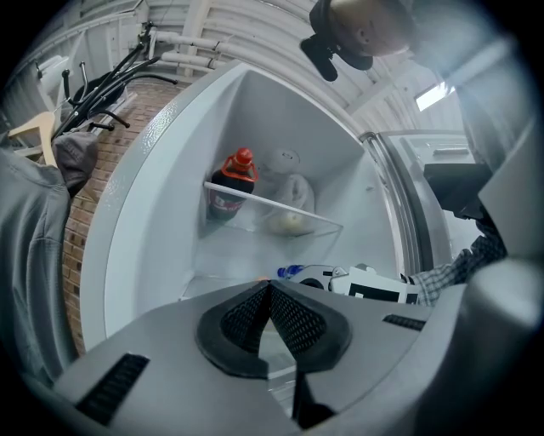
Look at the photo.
**what depth is point 152,203 at
[inches]**
roughly 2.4 inches

**camera to point 379,162 distance pls
[inches]**
roughly 11.6 inches

**I need to know which is nearer the camera, point 313,283 or point 298,104.**
point 313,283

**For the log: distance between point 152,203 and point 164,181 (inches)?**
roughly 0.7 inches

**what is distance of point 310,277 to the camera
[inches]**
roughly 7.1 inches

**Q: distance between point 298,104 and point 310,277 (inches)?**
roughly 14.4 inches

